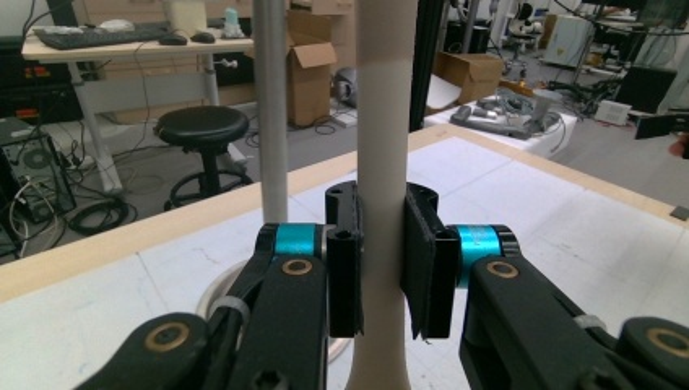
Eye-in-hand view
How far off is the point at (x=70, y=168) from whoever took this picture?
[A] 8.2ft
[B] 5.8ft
B
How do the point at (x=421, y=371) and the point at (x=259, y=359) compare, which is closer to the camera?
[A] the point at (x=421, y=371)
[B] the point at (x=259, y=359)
B
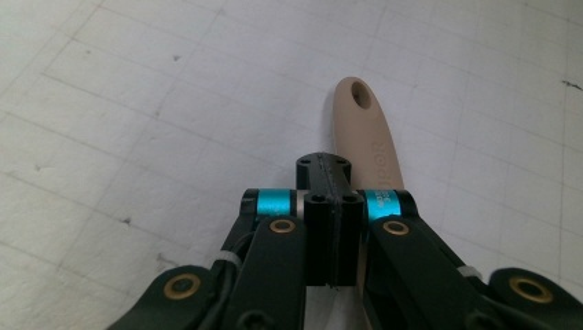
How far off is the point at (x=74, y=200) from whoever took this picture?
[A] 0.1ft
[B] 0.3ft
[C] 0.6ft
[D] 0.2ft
B
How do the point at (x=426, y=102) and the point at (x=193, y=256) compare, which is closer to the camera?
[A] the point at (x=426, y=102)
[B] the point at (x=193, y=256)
B
